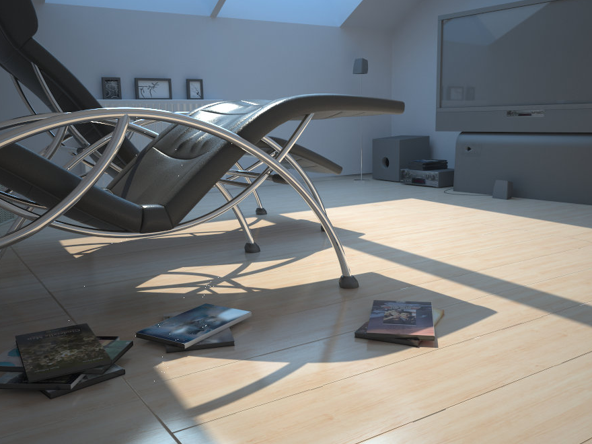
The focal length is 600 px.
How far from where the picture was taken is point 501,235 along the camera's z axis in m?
3.13

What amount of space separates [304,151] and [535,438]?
2.31 metres

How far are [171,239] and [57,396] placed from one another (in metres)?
1.86

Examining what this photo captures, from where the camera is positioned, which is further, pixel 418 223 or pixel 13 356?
pixel 418 223

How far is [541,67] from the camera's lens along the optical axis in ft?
14.2

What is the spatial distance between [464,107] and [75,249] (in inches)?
129

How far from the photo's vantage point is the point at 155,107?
4.87 meters

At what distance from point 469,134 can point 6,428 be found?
169 inches

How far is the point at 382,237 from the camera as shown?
10.3 feet

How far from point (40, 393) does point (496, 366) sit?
1.12 meters

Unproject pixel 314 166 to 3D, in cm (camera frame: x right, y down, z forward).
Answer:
(11, -32, 349)

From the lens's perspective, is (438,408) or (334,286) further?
(334,286)

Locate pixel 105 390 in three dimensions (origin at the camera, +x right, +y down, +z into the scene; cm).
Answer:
(-46, 40, 143)

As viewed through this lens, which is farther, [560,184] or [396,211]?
[560,184]

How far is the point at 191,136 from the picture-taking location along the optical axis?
7.51ft

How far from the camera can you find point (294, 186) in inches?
80.8

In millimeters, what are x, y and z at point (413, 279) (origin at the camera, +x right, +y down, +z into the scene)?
(461, 226, 2331)

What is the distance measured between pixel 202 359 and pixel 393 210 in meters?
2.66

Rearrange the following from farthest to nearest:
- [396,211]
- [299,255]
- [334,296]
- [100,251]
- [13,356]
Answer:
[396,211] > [100,251] > [299,255] > [334,296] > [13,356]

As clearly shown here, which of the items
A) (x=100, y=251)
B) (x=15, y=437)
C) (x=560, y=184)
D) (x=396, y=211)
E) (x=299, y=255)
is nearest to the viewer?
(x=15, y=437)

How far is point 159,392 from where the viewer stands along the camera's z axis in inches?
55.5

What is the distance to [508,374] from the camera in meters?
1.46

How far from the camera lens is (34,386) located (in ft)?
4.61
